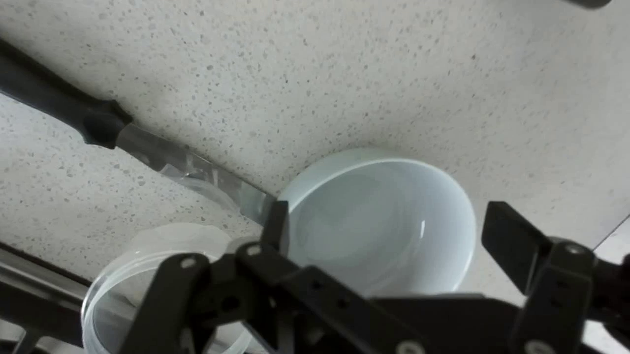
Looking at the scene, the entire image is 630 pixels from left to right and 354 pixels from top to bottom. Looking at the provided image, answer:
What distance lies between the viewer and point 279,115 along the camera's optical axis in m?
0.287

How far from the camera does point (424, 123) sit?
1.067ft

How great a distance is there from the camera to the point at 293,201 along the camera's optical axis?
0.262 meters

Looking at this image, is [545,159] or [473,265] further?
[473,265]

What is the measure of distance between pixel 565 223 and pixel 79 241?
0.499 metres

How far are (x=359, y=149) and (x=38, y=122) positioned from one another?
23.3 centimetres

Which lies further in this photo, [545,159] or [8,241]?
[545,159]

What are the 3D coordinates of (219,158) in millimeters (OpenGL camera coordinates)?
(-78, 16, -286)

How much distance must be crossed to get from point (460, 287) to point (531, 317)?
377mm

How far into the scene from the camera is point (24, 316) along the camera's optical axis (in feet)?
0.821

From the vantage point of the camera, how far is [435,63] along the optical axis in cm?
30.6

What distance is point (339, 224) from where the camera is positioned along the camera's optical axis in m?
0.331

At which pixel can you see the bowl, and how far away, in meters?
(374, 226), 0.339 meters

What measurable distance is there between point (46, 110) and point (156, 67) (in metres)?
0.072

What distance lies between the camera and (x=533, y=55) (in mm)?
330

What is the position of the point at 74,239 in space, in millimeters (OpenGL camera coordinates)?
(-188, -47, -279)

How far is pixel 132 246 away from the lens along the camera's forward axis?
27.7 cm

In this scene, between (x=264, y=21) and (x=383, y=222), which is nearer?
(x=264, y=21)
